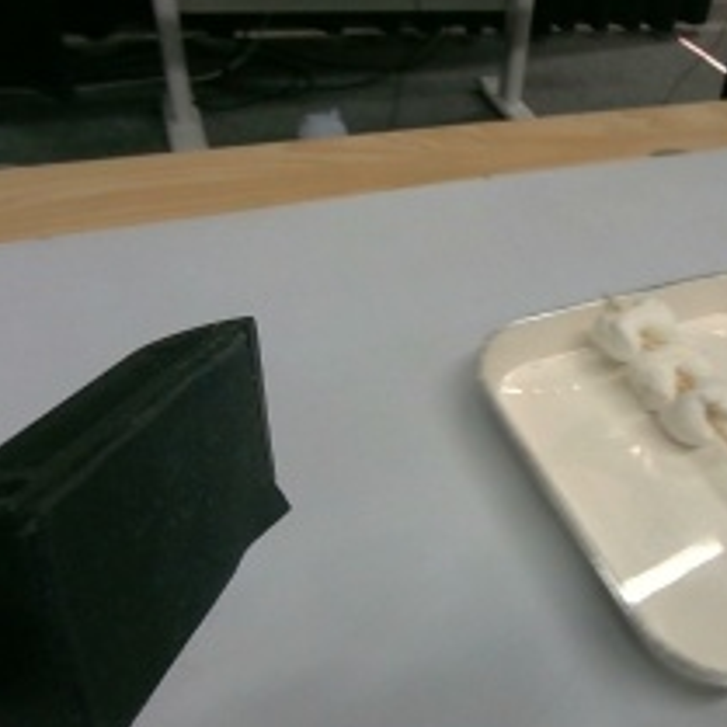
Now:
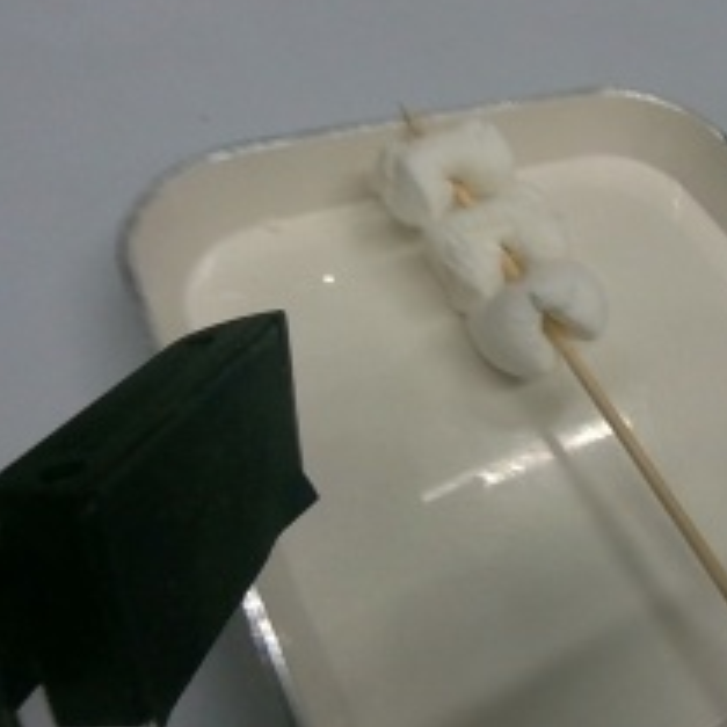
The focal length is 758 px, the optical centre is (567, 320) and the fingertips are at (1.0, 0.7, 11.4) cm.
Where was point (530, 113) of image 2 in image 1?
[680, 291]
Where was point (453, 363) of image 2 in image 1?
[650, 439]
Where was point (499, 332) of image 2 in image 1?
[681, 418]
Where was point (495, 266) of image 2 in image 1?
[673, 382]
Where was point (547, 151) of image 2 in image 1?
[690, 313]
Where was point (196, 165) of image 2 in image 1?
[505, 328]
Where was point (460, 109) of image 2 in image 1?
[638, 291]
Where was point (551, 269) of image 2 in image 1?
[707, 382]
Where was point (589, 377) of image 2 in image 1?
out of view
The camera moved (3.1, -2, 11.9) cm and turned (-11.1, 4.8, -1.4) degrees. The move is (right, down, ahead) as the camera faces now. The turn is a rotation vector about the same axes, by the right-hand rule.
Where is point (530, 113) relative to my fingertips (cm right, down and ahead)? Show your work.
In image 1: (680, 291)
Lens distortion: small
With the camera's turn undone = (680, 291) rotated by (11.1, -4.8, 1.4) degrees = (620, 144)
Shift in x = 620 - 530 = 90 px
Pixels from centre = 620 - 567 = 53 px
Depth = (focal length * move right - pixels from centre * move ahead) / shift = (758 * 3.1 - 53 * 11.9) / 90 = (2349.8 - 630.7) / 90 = 1719.1 / 90 = 19.1 cm
Right of the camera = (x - centre x) * depth / focal length = (530 - 567) * 19.1 / 758 = -0.9 cm
Down from the camera = (y - centre y) * depth / focal length = (113 - 320) * 19.1 / 758 = -5.2 cm
Offset = (right, down, depth) - fingertips = (-0.9, -5.2, 19.1) - (1.0, 0.7, 11.4) = (-1.9, -5.9, 7.7) cm
Between the fingers? no
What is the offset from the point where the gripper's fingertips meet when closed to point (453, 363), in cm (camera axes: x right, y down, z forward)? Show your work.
In image 1: (650, 439)
Lens distortion: small
With the camera's turn undone = (650, 439) rotated by (11.1, -4.8, 1.4) degrees = (584, 292)
Shift in x = 584 - 453 = 131 px
Pixels from centre = 584 - 567 = 17 px
Depth = (focal length * move right - pixels from centre * move ahead) / shift = (758 * 3.1 - 17 * 11.9) / 131 = (2349.8 - 202.3) / 131 = 2147.5 / 131 = 16.4 cm
Right of the camera = (x - centre x) * depth / focal length = (453 - 567) * 16.4 / 758 = -2.5 cm
Down from the camera = (y - centre y) * depth / focal length = (363 - 320) * 16.4 / 758 = 0.9 cm
Offset = (right, down, depth) - fingertips = (-2.5, 0.9, 16.4) - (1.0, 0.7, 11.4) = (-3.5, 0.2, 5.0) cm
Between the fingers? no
